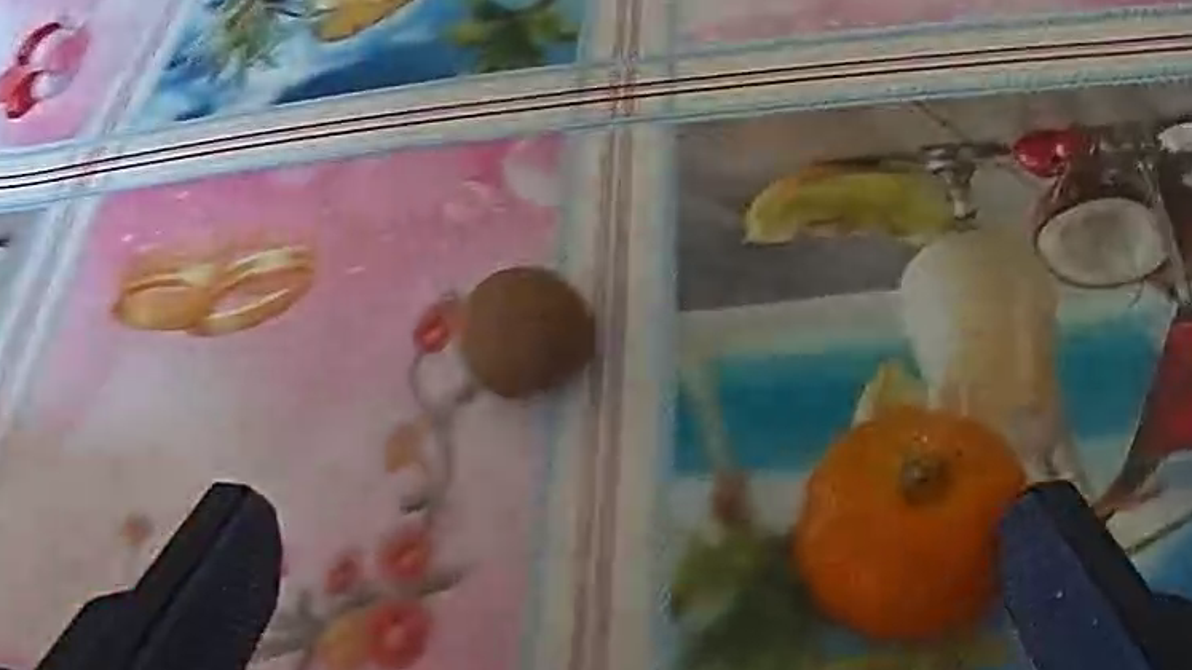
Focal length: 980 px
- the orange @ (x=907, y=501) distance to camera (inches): 4.8
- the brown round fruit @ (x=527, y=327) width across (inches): 0.9
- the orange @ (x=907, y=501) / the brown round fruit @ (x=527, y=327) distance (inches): 2.6
